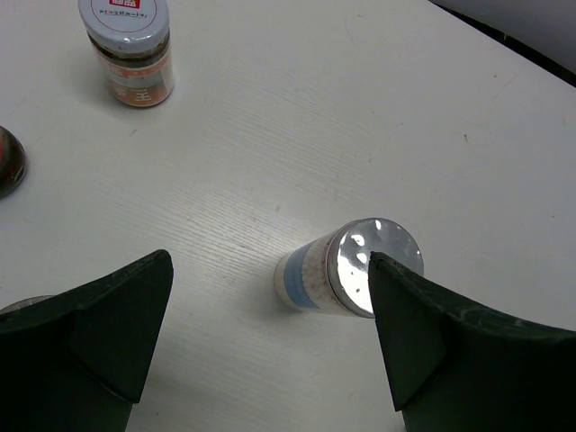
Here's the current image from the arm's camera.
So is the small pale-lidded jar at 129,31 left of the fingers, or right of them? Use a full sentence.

Compared with the jaws, the small pale-lidded jar at 129,31 is off to the left.

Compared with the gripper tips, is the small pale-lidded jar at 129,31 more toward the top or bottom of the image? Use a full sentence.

The small pale-lidded jar at 129,31 is closer to the top edge than the gripper tips.

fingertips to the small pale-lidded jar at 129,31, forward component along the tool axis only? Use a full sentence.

To be level with the small pale-lidded jar at 129,31, the gripper must still advance 18.1 centimetres.

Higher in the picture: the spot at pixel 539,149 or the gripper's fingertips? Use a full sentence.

In the picture, the spot at pixel 539,149 appears higher than the gripper's fingertips.

